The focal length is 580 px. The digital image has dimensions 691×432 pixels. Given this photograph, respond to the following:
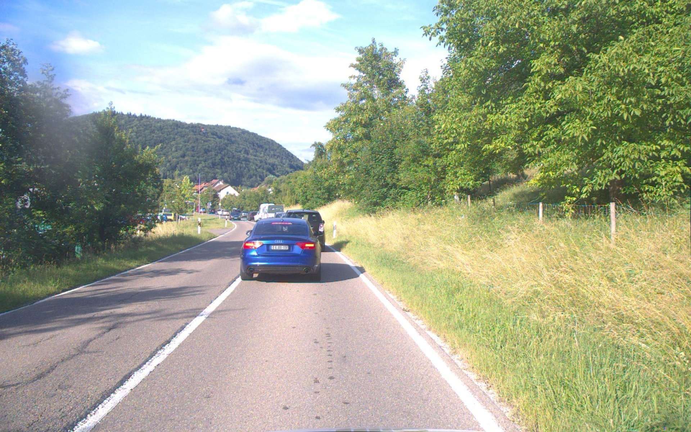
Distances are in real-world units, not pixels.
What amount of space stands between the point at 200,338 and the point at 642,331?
495 cm

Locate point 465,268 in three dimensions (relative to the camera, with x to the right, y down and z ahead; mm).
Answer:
(2296, 1074, 11714)

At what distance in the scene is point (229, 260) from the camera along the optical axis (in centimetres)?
1875

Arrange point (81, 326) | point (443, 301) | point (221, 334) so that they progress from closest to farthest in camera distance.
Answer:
point (221, 334), point (81, 326), point (443, 301)

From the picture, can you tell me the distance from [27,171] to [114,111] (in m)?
7.76

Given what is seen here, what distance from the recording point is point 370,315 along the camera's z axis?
876 centimetres

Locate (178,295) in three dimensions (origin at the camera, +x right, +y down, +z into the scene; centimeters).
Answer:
(-316, 145, 1064)

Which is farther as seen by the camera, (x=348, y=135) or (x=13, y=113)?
(x=348, y=135)

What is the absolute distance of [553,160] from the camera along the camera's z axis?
46.9 ft

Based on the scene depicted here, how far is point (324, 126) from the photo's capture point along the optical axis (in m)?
48.8

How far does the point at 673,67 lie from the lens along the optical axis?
12938mm

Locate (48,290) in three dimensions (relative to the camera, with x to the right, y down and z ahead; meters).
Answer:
(-5.53, 1.36, 10.60)

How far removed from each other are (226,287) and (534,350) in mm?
7219

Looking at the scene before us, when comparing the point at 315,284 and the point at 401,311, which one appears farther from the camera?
the point at 315,284

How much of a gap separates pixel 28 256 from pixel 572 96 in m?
12.8

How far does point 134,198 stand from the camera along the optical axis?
864 inches

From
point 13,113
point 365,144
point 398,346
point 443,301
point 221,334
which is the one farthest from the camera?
point 365,144

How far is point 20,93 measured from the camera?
61.7ft

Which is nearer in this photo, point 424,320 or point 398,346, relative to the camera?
point 398,346

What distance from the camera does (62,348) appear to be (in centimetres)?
646

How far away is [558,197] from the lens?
20.8m

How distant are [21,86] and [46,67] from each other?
430 centimetres

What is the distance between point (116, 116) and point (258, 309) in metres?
15.7
